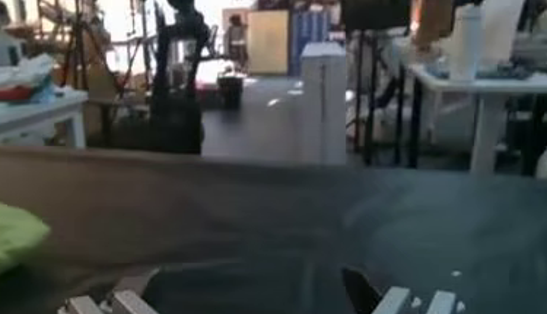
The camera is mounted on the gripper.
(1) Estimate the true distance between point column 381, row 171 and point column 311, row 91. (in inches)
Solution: about 24.7 inches
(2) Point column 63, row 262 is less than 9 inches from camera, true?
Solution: nope
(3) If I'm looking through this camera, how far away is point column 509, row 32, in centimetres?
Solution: about 218.8 centimetres
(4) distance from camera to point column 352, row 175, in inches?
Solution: about 25.4 inches
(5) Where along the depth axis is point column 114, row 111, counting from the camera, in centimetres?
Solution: about 202.7 centimetres
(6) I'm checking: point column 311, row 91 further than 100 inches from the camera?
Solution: nope
